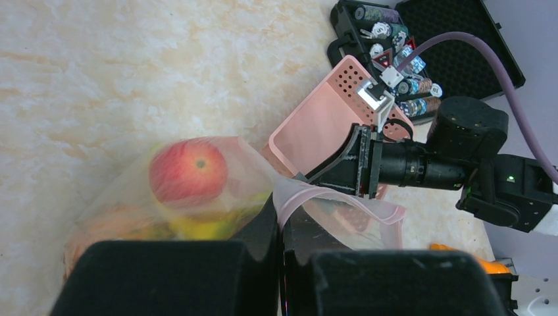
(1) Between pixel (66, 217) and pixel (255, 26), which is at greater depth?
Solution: Pixel (255, 26).
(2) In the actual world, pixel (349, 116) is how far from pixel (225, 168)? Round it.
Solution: 0.40 meters.
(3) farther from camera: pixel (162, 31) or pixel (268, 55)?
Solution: Pixel (268, 55).
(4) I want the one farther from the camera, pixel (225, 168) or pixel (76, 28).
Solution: Pixel (76, 28).
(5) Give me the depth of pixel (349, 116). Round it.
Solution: 0.62 meters.
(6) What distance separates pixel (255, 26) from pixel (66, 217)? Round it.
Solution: 0.46 meters.
